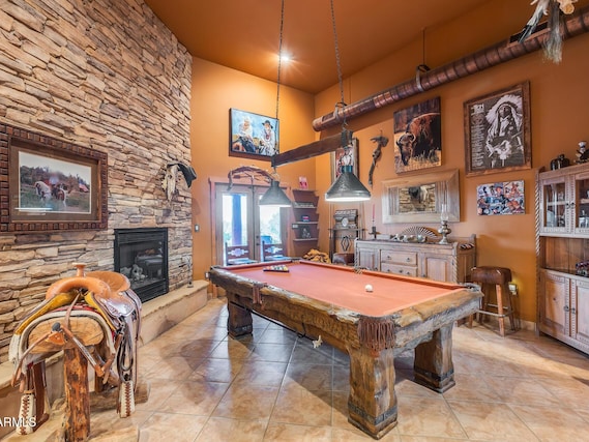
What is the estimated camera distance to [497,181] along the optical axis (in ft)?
12.5

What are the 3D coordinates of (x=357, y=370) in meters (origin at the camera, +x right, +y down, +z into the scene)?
(0.44, 1.03, 1.90)

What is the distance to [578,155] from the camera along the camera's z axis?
9.81 ft

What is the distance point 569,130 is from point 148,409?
16.9 ft

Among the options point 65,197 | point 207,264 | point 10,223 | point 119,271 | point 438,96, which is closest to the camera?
point 10,223

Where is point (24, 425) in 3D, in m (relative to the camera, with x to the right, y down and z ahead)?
(-1.51, 1.14, 1.53)

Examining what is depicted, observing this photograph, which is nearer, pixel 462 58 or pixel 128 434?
pixel 128 434

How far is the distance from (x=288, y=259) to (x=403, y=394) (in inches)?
101

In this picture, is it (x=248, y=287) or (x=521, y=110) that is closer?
(x=248, y=287)

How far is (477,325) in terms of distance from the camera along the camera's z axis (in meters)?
3.76

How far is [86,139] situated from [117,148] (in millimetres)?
441

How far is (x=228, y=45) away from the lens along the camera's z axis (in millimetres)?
4841

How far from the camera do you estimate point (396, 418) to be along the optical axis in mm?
1972

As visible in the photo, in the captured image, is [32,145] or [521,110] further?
[521,110]

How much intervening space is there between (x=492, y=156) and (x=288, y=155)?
2.86 m

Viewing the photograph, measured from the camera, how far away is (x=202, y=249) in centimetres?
525

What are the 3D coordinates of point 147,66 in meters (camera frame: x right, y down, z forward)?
(-2.08, -2.18, 3.88)

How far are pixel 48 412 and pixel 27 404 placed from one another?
614mm

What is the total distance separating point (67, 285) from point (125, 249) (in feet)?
6.63

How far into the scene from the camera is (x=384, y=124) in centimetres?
528

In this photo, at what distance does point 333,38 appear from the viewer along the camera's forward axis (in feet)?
15.2

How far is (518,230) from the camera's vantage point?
3646 mm

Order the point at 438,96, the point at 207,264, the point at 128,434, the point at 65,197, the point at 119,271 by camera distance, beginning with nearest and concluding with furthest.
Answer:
the point at 128,434
the point at 65,197
the point at 119,271
the point at 438,96
the point at 207,264
